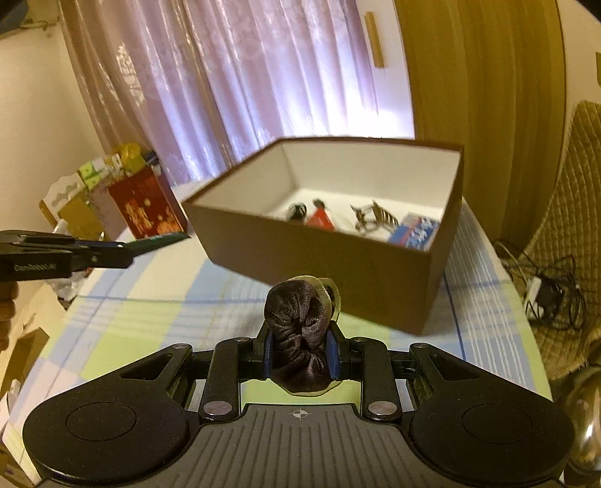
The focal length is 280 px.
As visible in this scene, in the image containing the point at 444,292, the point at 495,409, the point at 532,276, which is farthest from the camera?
the point at 532,276

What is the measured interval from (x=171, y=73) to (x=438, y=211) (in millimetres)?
1581

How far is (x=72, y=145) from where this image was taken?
52.88 inches

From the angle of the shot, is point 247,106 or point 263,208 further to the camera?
point 247,106

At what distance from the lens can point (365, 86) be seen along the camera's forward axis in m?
1.227

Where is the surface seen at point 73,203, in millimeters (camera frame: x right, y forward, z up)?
(-1081, 997, 270)

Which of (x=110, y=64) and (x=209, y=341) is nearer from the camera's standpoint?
(x=209, y=341)

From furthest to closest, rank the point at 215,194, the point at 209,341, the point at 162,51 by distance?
the point at 162,51
the point at 215,194
the point at 209,341

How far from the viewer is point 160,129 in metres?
1.469

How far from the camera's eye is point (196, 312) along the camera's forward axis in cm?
37.9

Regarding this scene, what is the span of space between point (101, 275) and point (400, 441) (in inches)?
26.87

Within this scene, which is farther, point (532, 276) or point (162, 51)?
point (162, 51)

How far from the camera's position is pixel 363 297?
276 mm

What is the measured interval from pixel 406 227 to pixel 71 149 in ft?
6.909

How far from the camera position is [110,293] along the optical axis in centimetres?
46.7

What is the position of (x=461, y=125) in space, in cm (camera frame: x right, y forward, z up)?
(40.9, 56.4, 34.0)

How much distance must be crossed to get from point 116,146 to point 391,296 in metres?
2.142

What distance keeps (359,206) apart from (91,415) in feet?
1.563

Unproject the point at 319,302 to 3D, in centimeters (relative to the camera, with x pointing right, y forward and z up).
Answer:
(0.9, 12.4, -1.9)

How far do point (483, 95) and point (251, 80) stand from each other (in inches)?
47.42

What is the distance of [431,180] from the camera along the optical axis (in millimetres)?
391

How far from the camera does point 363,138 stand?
0.418m

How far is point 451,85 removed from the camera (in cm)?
50.3
